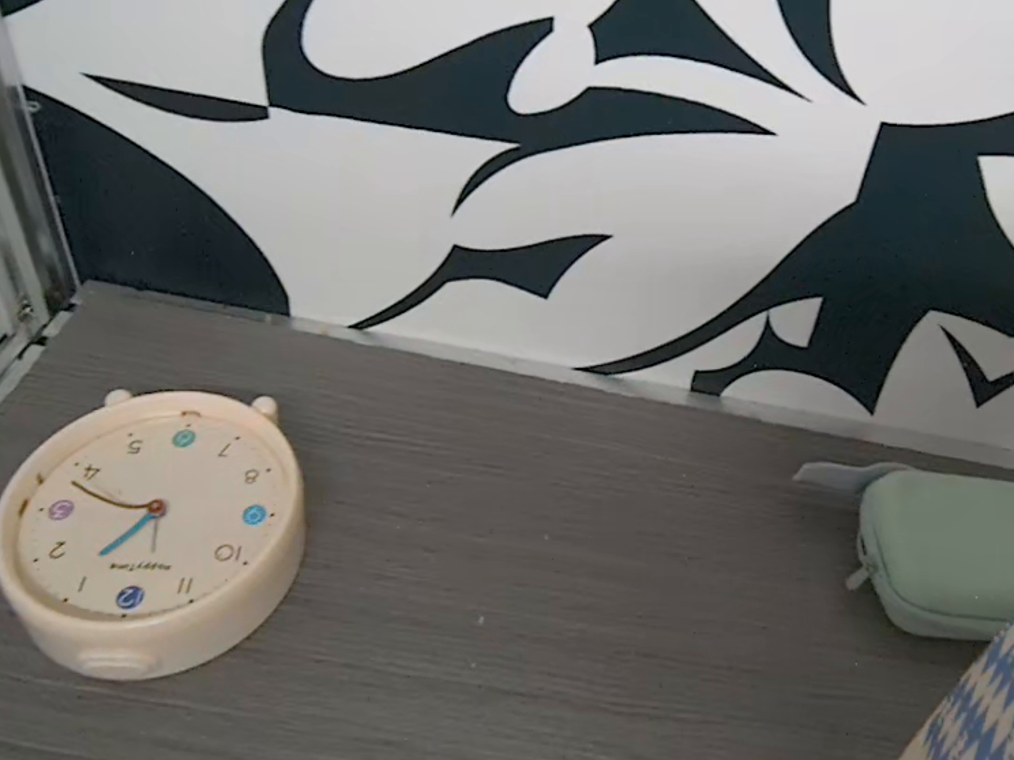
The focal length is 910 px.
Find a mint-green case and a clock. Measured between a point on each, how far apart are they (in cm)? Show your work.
Mint-green case: pixel (961, 542), depth ≈ 46.1 cm
Clock: pixel (151, 508), depth ≈ 41.3 cm
Offset in the image plane ≈ 38.5 cm
Depth offset = 46.1 - 41.3 = 4.8 cm
Straight-line distance = √(offset in the image plane² + depth offset²) = √(38.5² + 4.8²) = 38.8 cm
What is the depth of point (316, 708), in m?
0.392
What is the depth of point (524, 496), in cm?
48.9
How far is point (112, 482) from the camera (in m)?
0.423
